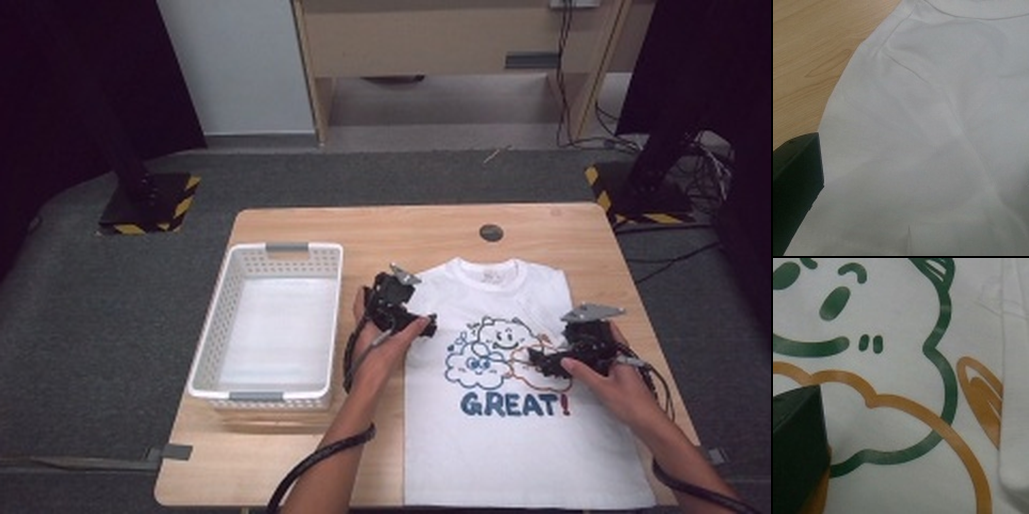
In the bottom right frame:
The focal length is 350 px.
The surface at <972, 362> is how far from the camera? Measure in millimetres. 108 mm
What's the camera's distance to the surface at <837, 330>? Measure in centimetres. 12.0 cm
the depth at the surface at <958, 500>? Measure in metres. 0.092 m
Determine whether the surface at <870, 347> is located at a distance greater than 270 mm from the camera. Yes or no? No
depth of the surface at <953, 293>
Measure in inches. 4.8 in
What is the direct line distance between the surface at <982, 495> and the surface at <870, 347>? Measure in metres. 0.058 m
